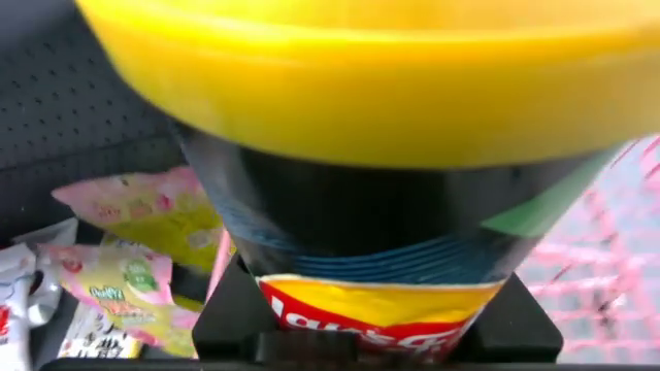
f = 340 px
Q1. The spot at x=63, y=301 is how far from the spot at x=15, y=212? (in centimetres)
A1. 18.8

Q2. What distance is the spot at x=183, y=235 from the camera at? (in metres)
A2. 0.395

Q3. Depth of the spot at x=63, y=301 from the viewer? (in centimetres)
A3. 52.8

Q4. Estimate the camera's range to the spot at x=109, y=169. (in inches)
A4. 19.2

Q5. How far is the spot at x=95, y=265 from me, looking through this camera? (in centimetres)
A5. 32.4

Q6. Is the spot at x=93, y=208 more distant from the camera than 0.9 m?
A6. no

